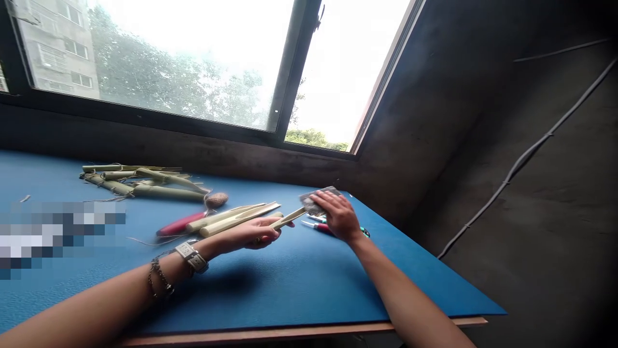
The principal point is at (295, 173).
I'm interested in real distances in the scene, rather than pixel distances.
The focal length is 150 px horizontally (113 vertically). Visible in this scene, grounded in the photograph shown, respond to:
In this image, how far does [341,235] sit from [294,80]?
0.764m

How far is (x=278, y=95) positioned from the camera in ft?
2.160

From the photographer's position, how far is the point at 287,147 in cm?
73.3

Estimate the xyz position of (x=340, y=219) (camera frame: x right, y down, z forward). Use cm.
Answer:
(8.8, 11.9, 29.7)

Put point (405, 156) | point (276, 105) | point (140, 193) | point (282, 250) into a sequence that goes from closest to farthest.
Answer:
1. point (282, 250)
2. point (140, 193)
3. point (276, 105)
4. point (405, 156)

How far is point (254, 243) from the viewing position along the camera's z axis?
23.9cm

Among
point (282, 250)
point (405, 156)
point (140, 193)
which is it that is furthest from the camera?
point (405, 156)

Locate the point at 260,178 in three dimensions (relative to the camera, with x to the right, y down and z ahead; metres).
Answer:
(-0.191, 0.036, 0.797)

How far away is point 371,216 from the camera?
556 millimetres

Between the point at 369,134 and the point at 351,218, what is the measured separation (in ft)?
2.134

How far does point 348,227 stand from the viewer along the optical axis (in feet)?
0.960

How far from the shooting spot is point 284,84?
2.102 ft

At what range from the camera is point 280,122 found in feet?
2.292

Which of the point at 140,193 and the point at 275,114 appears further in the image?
the point at 275,114

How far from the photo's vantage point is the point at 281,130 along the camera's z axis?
0.707m

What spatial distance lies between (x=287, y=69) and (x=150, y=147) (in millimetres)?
735

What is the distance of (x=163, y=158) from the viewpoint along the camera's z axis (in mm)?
684

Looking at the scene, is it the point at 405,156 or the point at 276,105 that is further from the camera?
the point at 405,156

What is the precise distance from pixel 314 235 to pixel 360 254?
12.6 centimetres

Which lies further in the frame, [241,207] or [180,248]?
[241,207]

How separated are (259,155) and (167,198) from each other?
0.419 m

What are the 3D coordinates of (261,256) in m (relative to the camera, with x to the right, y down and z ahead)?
(-0.067, 0.208, 0.287)

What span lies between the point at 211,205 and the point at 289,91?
2.164ft
